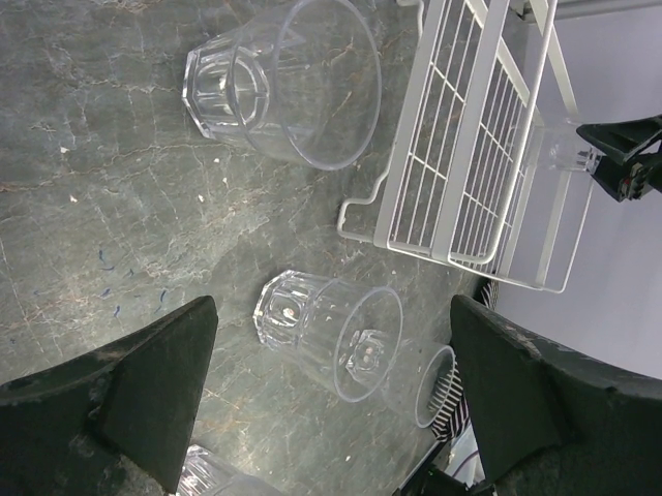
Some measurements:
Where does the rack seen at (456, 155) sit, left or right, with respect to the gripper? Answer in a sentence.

To reach the rack seen at (456, 155), the hand has to go right.

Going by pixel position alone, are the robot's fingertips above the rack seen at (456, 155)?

No.

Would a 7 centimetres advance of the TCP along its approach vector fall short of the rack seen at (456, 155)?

yes

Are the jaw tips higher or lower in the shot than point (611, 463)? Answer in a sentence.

In the shot, the jaw tips appear higher than point (611, 463).

